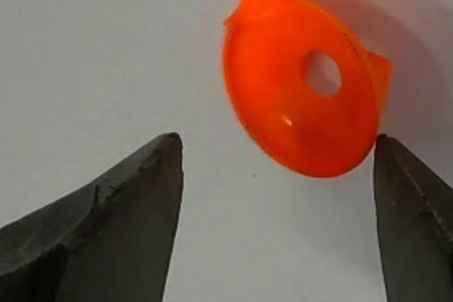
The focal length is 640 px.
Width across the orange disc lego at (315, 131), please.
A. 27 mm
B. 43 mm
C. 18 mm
B.
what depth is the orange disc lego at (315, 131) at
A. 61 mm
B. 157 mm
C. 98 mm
B.
